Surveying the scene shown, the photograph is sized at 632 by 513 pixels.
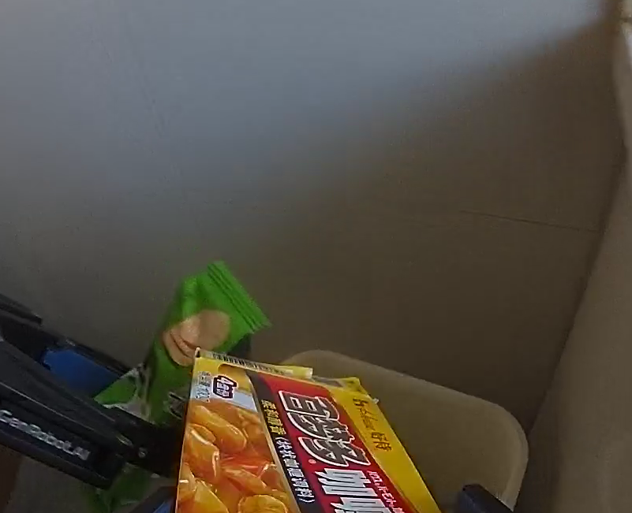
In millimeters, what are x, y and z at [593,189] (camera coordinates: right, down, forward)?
(184, -50, 364)

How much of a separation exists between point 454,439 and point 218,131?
0.307 metres

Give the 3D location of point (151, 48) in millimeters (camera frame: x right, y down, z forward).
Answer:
(-113, -148, 384)

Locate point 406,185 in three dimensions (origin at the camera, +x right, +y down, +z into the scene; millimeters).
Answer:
(64, -52, 420)

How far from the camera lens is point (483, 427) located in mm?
435

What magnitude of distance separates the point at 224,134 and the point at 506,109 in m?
0.203

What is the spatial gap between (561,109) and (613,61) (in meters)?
0.049

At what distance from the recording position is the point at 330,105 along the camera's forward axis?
38.5cm

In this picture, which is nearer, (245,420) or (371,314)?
(245,420)

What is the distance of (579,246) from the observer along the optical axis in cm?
40.6

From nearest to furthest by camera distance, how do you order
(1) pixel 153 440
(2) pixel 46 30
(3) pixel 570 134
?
(1) pixel 153 440 → (3) pixel 570 134 → (2) pixel 46 30

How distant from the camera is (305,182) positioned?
0.446 metres

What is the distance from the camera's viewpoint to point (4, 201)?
0.583 m

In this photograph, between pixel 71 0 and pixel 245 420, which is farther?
pixel 71 0

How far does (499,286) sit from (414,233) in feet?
0.279

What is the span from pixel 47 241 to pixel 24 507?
52.6cm

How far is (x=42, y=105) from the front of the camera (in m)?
0.454

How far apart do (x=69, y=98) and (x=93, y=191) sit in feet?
0.370

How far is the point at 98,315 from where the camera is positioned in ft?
2.390

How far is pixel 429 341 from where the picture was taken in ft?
1.825

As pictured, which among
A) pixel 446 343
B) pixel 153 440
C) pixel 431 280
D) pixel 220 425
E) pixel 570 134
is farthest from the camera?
pixel 446 343

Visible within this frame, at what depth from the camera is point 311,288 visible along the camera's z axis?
549 mm

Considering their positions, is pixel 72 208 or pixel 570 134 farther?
pixel 72 208
